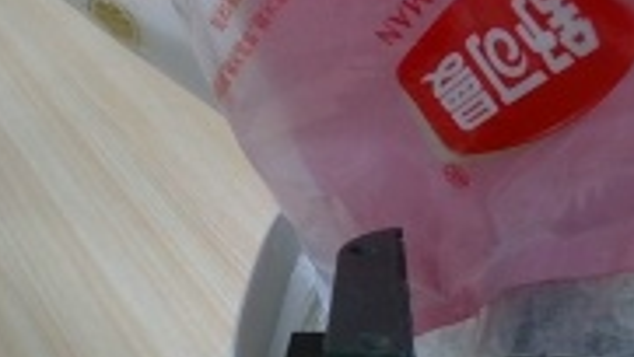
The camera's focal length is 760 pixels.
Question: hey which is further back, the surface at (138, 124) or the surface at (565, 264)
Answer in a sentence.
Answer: It would be the surface at (138, 124).

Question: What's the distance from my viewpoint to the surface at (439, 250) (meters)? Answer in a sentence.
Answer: That's 0.094 m.

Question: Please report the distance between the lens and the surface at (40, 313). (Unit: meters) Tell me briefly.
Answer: About 0.320 m.

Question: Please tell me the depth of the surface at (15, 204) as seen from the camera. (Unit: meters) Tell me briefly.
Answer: 0.367 m from the camera.

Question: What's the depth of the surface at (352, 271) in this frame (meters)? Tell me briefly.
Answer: 0.090 m from the camera.

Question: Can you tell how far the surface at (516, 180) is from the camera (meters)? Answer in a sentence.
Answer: It's 0.085 m away.

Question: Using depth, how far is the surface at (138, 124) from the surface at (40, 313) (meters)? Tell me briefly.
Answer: Roughly 0.105 m.

